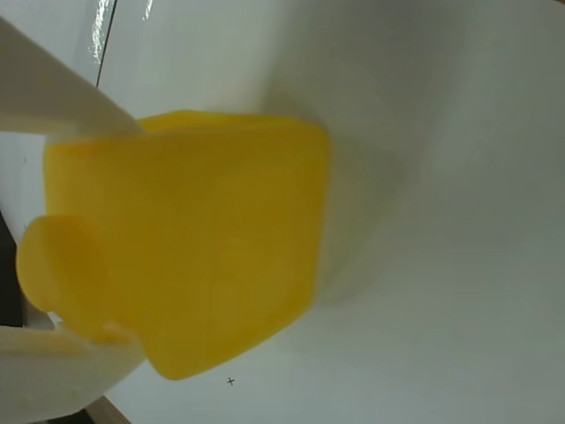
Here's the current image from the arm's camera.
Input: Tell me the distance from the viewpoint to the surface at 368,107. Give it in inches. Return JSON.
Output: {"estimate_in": 5.6}
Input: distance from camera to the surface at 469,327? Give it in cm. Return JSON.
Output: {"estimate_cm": 13.1}
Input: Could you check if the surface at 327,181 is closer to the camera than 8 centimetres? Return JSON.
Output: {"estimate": false}
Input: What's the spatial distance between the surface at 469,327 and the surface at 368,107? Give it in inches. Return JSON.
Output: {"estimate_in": 3.6}
